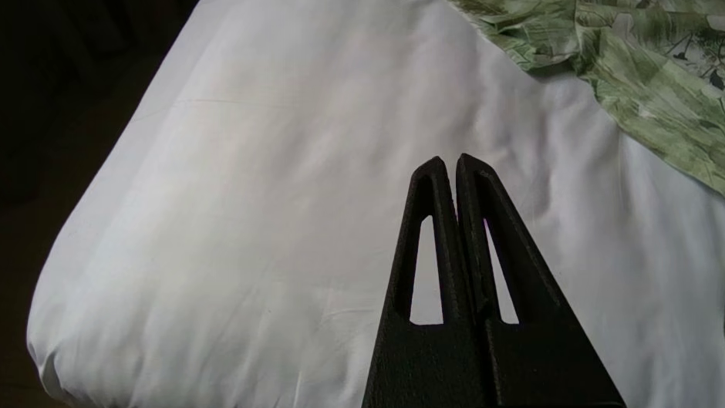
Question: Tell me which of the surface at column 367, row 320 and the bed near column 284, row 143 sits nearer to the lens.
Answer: The surface at column 367, row 320 sits closer.

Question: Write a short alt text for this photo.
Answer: A black two-fingered gripper points over a white, sheet-covered surface with green patterned fabric in the corner.

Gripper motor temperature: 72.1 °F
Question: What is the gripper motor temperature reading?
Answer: 72.1 °F

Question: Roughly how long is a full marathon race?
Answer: About 42.2 kilometres (26.2 miles)

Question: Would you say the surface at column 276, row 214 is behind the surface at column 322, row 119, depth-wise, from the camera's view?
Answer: No.

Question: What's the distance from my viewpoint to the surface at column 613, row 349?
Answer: It's about 29.9 centimeters away.

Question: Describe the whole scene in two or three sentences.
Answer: A black gripper with two tapered, slotted fingers reaches over a soft surface covered in white cloth. Green, leafy-patterned fabric lies at the top right. The area to the left is very dark.

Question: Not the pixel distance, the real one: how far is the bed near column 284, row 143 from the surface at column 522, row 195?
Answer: It comes to 17.7 centimeters.

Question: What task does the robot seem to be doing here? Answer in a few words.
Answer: Possibly handling fabric or bedding

